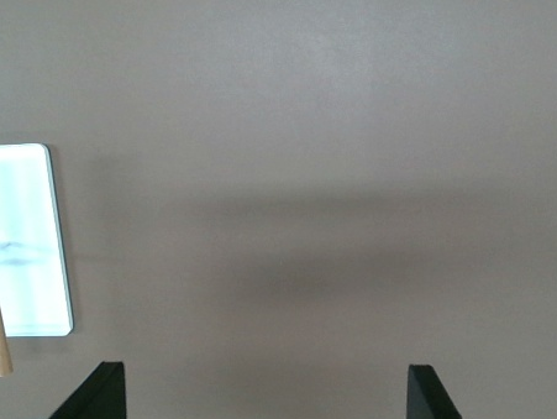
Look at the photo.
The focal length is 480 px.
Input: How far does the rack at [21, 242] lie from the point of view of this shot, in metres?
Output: Depth: 0.594 m.
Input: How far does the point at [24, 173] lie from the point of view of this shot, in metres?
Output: Depth: 0.575 m.
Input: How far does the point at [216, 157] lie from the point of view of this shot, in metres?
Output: Depth: 0.551 m.
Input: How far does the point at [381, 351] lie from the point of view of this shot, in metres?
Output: Depth: 0.580 m.
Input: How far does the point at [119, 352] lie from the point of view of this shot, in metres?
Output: Depth: 0.617 m.
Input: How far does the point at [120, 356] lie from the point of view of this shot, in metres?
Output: Depth: 0.618 m.
